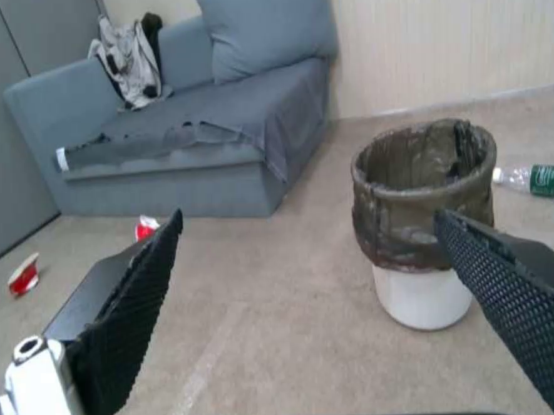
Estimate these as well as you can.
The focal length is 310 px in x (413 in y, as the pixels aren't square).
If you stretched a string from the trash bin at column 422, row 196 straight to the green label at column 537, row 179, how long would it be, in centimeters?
The distance from the trash bin at column 422, row 196 to the green label at column 537, row 179 is 55 centimeters.
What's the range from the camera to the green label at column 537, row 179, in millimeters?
The green label at column 537, row 179 has a depth from the camera of 806 millimeters.
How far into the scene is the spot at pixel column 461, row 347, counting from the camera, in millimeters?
From the lens, the spot at pixel column 461, row 347 is about 566 millimeters away.
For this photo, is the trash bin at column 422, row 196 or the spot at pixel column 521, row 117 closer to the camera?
Depth-wise, of the trash bin at column 422, row 196 and the spot at pixel column 521, row 117, the nearer is the trash bin at column 422, row 196.
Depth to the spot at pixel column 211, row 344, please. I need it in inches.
From the viewpoint of this photo, the spot at pixel column 211, row 344 is 29 inches away.
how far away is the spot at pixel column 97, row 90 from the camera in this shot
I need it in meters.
The range from the camera to the spot at pixel column 97, row 90 is 1.84 meters.
